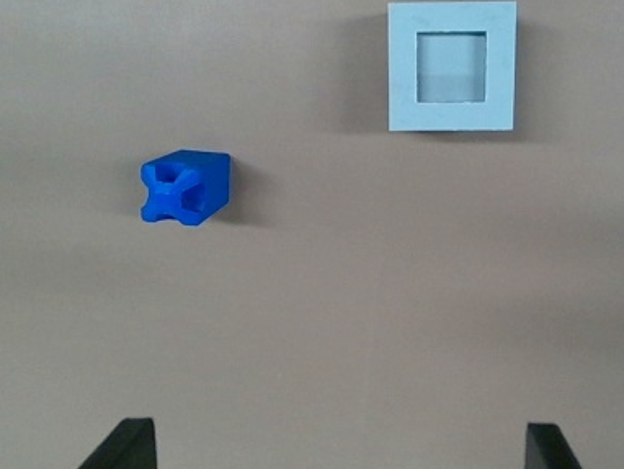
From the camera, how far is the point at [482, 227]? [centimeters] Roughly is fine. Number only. 54
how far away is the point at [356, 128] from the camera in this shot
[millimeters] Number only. 535
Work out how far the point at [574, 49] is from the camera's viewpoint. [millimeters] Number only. 490
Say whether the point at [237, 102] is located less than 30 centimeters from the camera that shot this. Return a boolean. False
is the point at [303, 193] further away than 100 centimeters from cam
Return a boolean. False
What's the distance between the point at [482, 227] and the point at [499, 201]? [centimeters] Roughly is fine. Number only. 3
